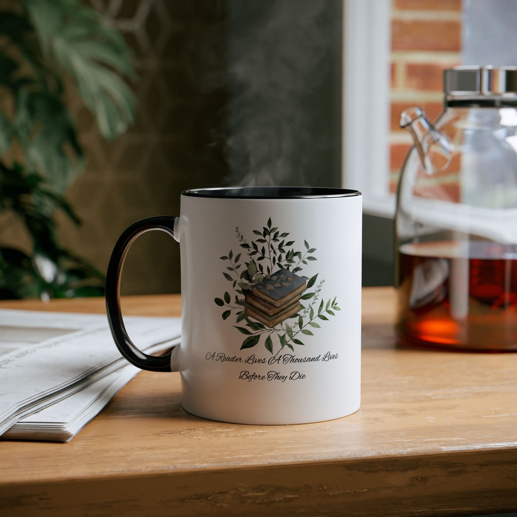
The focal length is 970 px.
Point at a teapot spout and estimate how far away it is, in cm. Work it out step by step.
Location: (427, 140)
Edge pixels: (407, 108), (444, 168)
Apparent span = sqrt((444 - 407)^2 + (168 - 108)^2) = 70 px
Physical span: about 4.0 cm
Distance = focal length * physical span / apparent span = 970 * 4.0 / 70 = 55.4 cm
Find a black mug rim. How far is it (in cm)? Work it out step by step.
Location: (270, 193)
Edge pixels: (181, 193), (360, 193)
Apparent span = 360 - 181 = 179 px
Physical span: about 8.1 cm
Distance = focal length * physical span / apparent span = 970 * 8.1 / 179 = 43.9 cm
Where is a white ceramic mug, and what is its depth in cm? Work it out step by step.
Location: (261, 302)
Edge pixels: (250, 189), (271, 422)
Apparent span = sqrt((271 - 250)^2 + (422 - 189)^2) = 234 px
Physical span: about 9.8 cm
Distance = focal length * physical span / apparent span = 970 * 9.8 / 234 = 40.6 cm
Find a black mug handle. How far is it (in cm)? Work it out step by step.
Location: (116, 294)
Edge pixels: (132, 363), (133, 223)
Apparent span = sqrt((133 - 132)^2 + (363 - 223)^2) = 140 px
Physical span: about 6.3 cm
Distance = focal length * physical span / apparent span = 970 * 6.3 / 140 = 43.6 cm
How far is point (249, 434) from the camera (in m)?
0.398
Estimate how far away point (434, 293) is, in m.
0.527
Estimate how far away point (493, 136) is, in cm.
54.4
